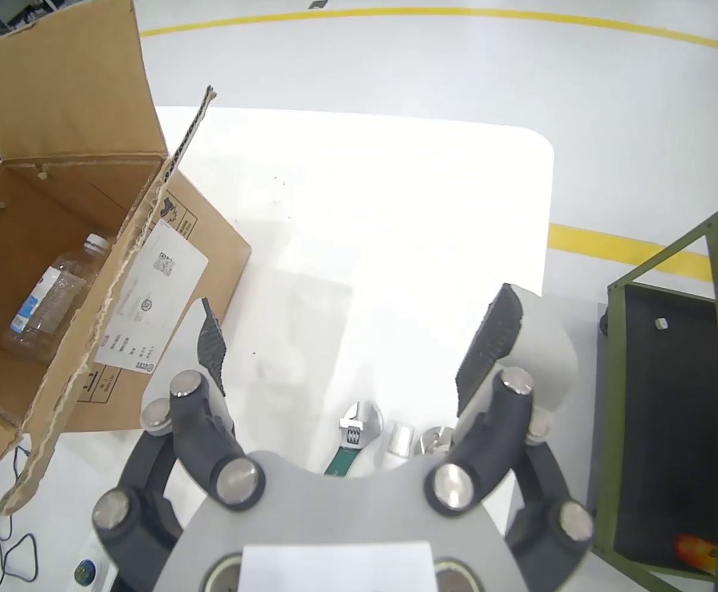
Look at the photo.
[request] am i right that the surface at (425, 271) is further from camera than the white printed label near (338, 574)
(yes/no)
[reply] yes
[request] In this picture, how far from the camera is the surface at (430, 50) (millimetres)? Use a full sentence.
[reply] Looking through the camera, the surface at (430, 50) is about 1409 millimetres away.
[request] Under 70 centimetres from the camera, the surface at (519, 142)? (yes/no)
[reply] yes
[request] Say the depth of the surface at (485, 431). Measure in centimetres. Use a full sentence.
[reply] The camera is separated from the surface at (485, 431) by 7.0 centimetres.
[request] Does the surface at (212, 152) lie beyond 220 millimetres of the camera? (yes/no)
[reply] yes
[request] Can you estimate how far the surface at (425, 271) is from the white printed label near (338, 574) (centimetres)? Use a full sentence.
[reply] The white printed label near (338, 574) and the surface at (425, 271) sit about 30.8 centimetres from each other.
